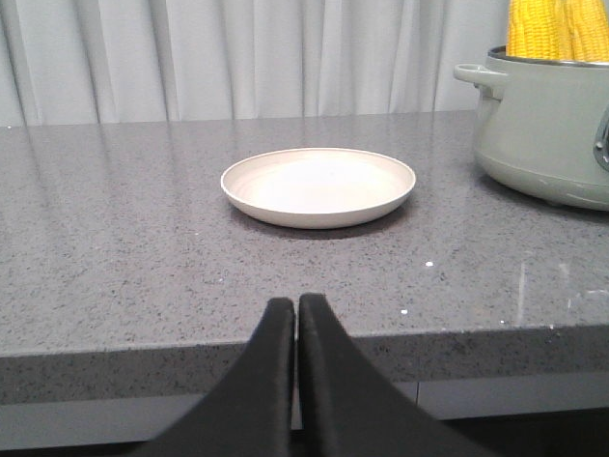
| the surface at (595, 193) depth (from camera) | 0.415 meters |
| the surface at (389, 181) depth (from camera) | 0.504 meters |
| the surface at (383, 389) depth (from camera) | 0.078 meters |
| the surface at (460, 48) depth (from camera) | 0.835 meters |
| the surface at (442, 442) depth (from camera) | 0.063 meters |
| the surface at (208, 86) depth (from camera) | 0.842 meters |
